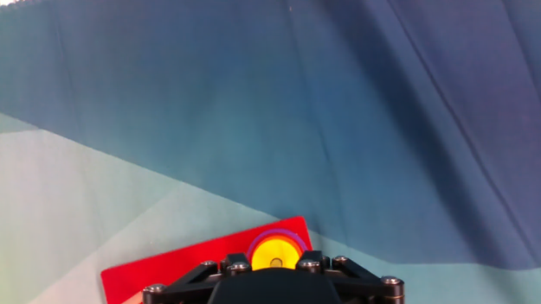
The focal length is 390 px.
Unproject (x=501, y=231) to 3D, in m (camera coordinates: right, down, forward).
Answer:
(0.198, 0.069, 0.332)

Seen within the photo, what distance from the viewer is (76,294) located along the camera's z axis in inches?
13.57

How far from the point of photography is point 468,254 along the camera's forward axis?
33.2cm

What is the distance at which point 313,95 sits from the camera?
1.151 ft

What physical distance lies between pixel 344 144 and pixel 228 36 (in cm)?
14.4

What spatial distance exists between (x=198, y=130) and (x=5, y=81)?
186mm

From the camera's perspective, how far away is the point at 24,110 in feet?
1.187

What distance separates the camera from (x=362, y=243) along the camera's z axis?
337mm

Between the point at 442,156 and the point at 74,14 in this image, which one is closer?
the point at 442,156

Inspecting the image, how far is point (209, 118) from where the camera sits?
35.3 centimetres

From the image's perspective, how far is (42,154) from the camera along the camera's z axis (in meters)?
0.357

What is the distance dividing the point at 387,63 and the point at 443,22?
0.204ft

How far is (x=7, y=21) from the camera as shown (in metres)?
0.370

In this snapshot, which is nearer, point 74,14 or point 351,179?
point 351,179

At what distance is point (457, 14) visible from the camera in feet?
1.153

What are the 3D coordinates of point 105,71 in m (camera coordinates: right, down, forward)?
(-0.151, -0.074, 0.362)

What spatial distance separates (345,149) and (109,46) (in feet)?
0.771

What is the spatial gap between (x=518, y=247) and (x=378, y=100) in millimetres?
173

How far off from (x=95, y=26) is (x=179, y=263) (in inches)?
9.03

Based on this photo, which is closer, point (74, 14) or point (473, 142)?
point (473, 142)

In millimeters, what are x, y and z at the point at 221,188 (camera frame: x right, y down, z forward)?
(-44, 33, 347)
